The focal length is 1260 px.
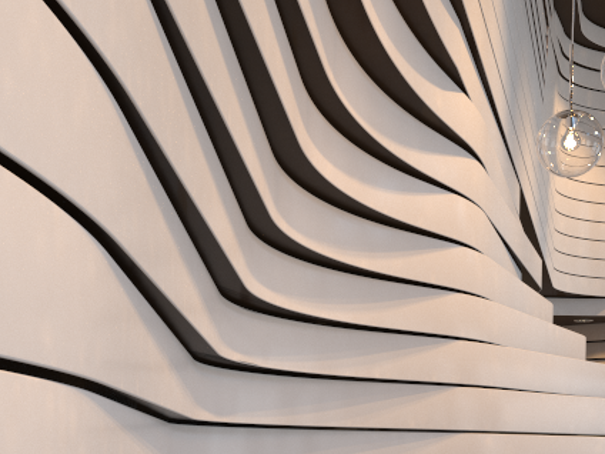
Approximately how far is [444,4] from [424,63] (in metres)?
0.19

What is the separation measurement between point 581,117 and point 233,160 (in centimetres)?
101

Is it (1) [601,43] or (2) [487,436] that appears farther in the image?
(1) [601,43]

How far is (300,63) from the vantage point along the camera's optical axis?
337 cm

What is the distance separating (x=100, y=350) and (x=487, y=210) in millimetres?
4029

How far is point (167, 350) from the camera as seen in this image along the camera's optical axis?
259 centimetres

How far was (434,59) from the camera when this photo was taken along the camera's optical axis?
4582 millimetres

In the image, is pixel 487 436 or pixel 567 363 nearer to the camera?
pixel 487 436

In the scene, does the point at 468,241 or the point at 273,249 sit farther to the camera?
the point at 468,241

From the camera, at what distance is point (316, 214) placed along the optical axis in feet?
13.3

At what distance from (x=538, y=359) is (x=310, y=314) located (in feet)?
5.60

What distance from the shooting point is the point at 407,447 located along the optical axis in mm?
4779

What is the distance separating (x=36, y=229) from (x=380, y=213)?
3.24m

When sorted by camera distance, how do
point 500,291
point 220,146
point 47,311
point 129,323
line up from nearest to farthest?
point 47,311, point 129,323, point 220,146, point 500,291

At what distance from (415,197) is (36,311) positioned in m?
3.50

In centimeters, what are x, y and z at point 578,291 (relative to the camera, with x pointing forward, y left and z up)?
(1251, -265, -64)

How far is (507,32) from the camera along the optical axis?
21.0ft

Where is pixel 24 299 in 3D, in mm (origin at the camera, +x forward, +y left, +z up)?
(1177, 260, -65)

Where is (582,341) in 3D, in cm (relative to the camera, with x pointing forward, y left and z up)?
(671, -146, -60)

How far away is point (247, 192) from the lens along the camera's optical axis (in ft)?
10.3

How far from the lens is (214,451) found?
13.4 feet

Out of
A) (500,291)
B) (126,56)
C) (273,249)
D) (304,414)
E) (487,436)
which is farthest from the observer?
(500,291)

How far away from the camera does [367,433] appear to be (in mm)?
4678
